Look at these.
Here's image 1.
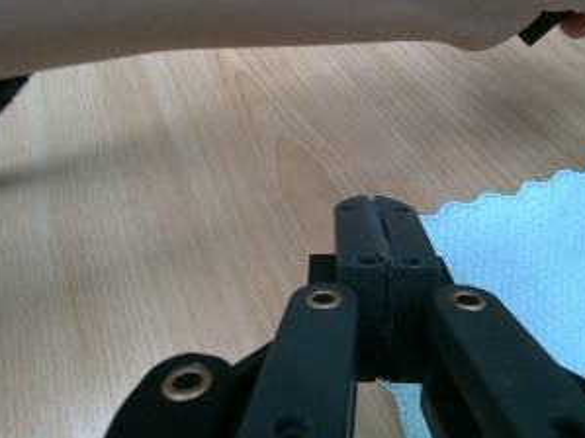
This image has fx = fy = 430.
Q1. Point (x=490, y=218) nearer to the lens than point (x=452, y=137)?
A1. yes

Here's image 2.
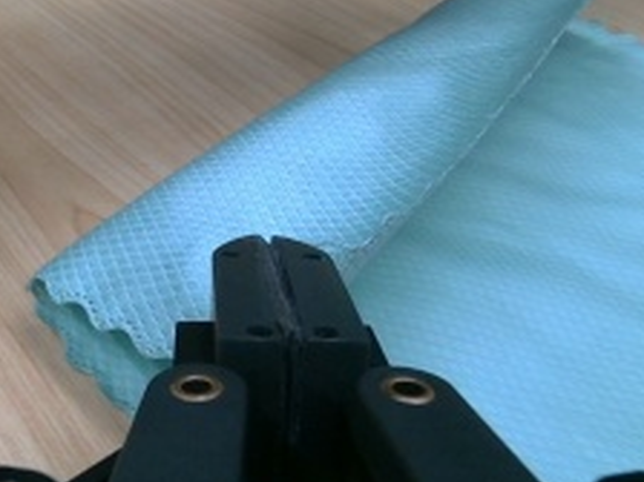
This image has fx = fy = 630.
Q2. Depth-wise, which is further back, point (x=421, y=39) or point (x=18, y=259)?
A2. Point (x=421, y=39) sits farther back.

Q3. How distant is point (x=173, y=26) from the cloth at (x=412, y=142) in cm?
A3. Roughly 13.1 cm in a straight line.

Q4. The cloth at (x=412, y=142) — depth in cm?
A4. The cloth at (x=412, y=142) sits about 17.8 cm away.

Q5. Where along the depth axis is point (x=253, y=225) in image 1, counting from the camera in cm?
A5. Looks like 17.9 cm.

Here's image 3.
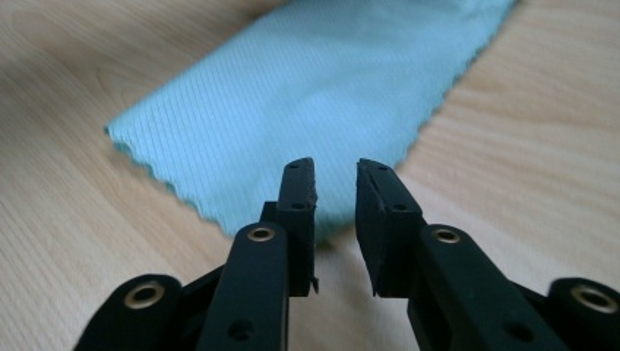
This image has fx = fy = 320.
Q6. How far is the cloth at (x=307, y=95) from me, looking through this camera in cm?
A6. About 17.2 cm from the camera.

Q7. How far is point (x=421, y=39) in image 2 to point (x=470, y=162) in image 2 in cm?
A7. That's roughly 4.3 cm.

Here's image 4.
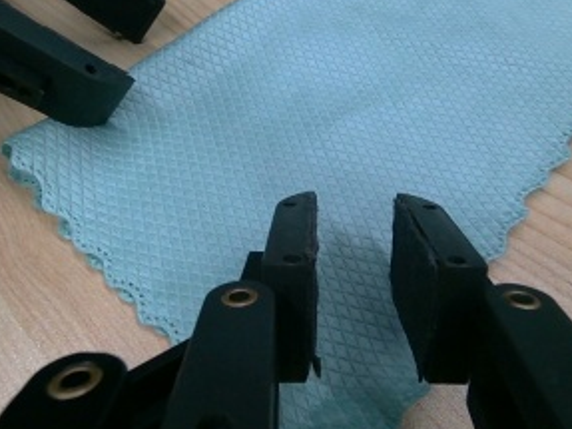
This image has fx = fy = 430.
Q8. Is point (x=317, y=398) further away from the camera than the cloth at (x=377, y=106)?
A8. no

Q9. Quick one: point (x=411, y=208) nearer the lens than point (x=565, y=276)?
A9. yes

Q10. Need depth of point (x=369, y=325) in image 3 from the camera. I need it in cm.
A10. Close to 10.7 cm.

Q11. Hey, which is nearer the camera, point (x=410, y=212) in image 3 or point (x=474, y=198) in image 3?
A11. It looks like point (x=410, y=212) in image 3 is nearer.

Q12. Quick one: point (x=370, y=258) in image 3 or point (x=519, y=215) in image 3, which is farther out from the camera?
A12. Point (x=519, y=215) in image 3, I'd say.

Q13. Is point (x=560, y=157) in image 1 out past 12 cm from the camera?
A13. yes

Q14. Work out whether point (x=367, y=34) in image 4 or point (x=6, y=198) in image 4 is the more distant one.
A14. Point (x=367, y=34) in image 4 is further away.

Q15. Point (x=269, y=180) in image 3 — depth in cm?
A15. The camera is 14.1 cm from point (x=269, y=180) in image 3.

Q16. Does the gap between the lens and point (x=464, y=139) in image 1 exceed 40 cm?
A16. no

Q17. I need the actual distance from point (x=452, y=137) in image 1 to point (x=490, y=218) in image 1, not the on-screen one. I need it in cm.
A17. Close to 5.0 cm.

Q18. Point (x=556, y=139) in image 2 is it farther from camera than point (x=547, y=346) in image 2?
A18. yes

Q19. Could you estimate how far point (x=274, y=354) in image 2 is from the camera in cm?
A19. The camera is 7.8 cm from point (x=274, y=354) in image 2.

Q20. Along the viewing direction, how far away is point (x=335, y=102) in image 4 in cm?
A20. Close to 14.1 cm.

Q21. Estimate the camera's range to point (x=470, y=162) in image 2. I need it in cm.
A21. 21.5 cm or so.

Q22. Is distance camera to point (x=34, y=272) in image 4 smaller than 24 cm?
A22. yes

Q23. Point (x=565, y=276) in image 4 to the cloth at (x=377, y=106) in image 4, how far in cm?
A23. Approximately 7.4 cm.

